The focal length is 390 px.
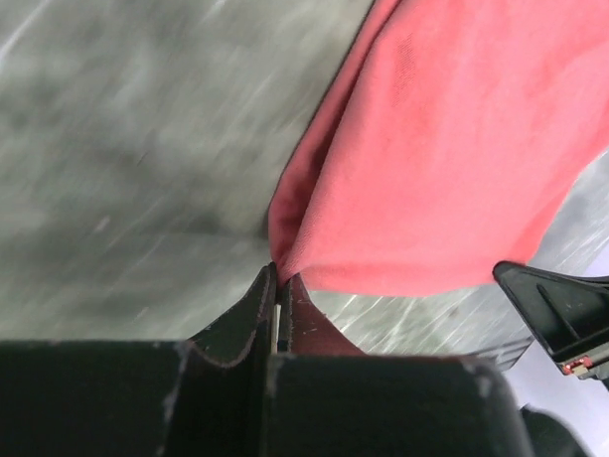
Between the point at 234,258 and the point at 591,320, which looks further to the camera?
the point at 591,320

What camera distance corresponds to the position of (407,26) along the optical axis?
13.7cm

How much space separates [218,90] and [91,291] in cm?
8.0

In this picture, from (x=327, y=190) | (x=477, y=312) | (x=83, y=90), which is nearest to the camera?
(x=83, y=90)

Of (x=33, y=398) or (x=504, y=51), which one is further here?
(x=504, y=51)

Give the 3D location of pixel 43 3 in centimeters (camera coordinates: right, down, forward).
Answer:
(-5.8, -5.0, 8.4)

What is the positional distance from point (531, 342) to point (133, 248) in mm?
779

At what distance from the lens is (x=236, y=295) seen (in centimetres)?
17.5

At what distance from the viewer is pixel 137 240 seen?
0.131m

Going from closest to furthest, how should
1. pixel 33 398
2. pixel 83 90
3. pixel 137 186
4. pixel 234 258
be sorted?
pixel 33 398 < pixel 83 90 < pixel 137 186 < pixel 234 258

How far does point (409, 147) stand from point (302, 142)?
0.049 meters

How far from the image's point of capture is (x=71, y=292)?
12.7cm

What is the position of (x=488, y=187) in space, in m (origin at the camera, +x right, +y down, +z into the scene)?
(0.111, -0.025, 0.236)

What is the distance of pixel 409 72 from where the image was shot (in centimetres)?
14.5

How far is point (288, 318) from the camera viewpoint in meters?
0.094

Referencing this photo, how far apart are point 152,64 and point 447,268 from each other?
0.724ft

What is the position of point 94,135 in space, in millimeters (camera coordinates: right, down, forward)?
(-57, -25, 105)

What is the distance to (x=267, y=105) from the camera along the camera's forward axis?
0.431 ft

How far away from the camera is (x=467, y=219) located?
242 mm

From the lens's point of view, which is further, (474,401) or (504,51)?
(504,51)

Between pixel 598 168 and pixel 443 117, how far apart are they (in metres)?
0.304

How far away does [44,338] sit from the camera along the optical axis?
0.130 metres

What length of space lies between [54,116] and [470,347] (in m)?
0.497
